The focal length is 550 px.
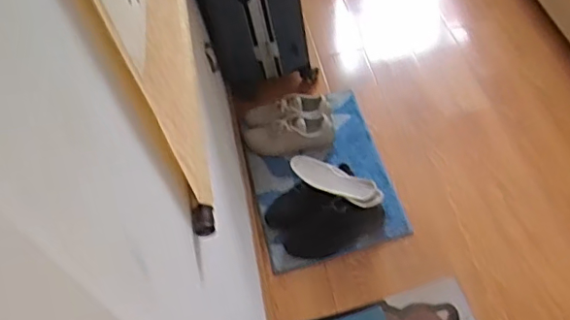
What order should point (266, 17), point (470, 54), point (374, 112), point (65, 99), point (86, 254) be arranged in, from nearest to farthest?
point (86, 254), point (65, 99), point (266, 17), point (374, 112), point (470, 54)

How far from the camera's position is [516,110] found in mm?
1689

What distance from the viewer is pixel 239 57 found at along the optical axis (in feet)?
5.569

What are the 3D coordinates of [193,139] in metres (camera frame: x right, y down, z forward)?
(-0.138, -0.031, 0.858)

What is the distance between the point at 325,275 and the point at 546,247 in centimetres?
62.2

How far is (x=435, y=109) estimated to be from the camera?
180.9 cm

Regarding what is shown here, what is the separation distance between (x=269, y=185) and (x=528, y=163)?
0.791 meters

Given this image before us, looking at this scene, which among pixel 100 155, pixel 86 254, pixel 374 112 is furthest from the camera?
pixel 374 112

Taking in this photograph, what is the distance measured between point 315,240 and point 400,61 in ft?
2.666

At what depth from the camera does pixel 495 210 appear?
1.518 m

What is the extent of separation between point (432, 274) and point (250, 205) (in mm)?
548

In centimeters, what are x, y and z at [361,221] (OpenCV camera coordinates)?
(21.7, 17.5, 153.3)

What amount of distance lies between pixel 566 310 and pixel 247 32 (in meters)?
1.181

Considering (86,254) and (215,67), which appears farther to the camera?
(215,67)

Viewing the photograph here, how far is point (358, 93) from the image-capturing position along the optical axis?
81.06 inches

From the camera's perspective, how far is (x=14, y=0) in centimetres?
39.9

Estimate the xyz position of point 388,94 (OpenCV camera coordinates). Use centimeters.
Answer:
(36.2, -22.8, 189.3)

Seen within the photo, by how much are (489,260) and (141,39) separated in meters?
1.130

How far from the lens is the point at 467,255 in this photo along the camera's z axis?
1.486 m

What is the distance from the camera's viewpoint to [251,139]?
1.764 metres

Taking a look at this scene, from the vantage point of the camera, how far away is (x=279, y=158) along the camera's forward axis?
1.768 m

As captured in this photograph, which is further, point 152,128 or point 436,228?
point 436,228

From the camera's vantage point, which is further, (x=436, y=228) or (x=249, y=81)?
(x=249, y=81)
